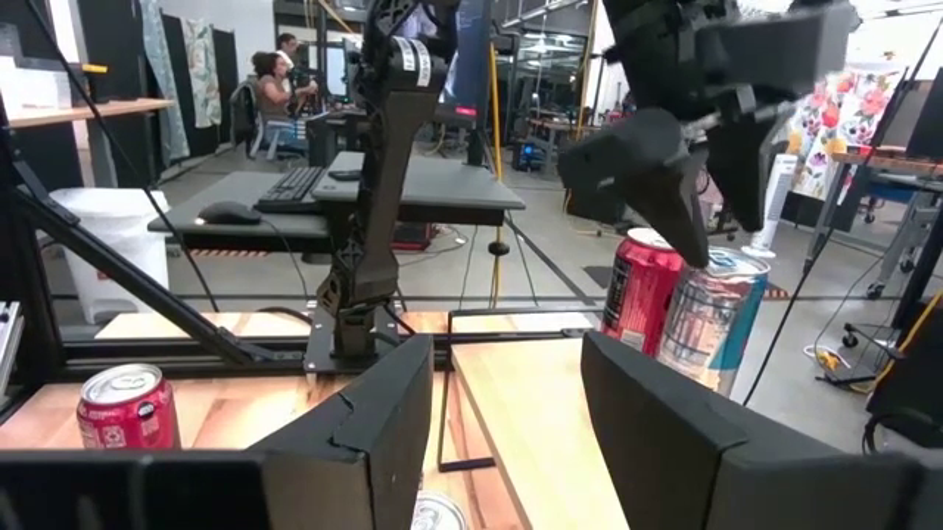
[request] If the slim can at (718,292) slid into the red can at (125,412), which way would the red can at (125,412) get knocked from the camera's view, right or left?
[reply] Left.
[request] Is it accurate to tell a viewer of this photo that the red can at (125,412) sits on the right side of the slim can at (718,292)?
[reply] No.
